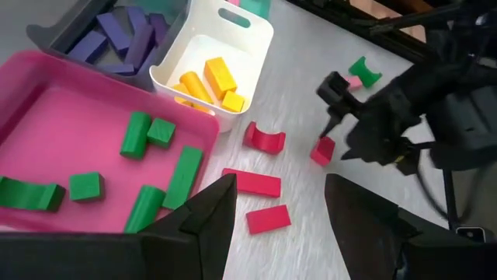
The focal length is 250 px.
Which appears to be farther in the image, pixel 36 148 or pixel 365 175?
pixel 365 175

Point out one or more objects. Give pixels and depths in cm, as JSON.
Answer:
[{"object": "small red block", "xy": [322, 150], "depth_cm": 41.9}, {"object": "pink tray", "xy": [46, 101], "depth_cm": 33.7}]

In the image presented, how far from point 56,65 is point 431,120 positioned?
444 millimetres

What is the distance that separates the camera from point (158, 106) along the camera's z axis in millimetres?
331

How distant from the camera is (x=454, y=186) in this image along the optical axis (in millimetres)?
514

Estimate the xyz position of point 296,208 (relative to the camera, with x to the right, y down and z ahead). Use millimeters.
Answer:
(73, 104, 394)

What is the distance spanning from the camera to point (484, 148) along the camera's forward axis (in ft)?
0.738

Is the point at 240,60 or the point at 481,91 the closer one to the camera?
the point at 481,91

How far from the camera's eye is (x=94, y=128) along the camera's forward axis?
1.127ft

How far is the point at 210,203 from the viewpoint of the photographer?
0.251 ft

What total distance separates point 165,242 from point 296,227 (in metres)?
0.365

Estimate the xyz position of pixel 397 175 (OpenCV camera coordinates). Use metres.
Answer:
(0.282, 0.063, 0.481)

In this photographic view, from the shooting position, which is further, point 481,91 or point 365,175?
point 365,175

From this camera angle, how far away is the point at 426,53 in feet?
2.106

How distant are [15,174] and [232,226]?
1.109 ft

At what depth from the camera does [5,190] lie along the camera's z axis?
273mm

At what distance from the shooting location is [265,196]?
381mm

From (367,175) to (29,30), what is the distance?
0.538 metres
